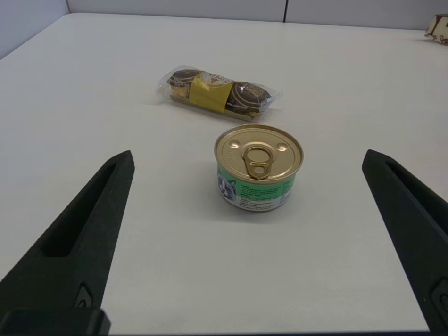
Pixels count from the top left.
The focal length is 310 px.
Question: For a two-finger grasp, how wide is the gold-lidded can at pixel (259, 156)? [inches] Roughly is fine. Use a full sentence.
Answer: The span of the gold-lidded can at pixel (259, 156) from edge to edge is 3 inches.

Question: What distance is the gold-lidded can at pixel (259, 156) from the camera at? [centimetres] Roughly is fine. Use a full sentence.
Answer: Looking through the camera, the gold-lidded can at pixel (259, 156) is about 26 centimetres away.

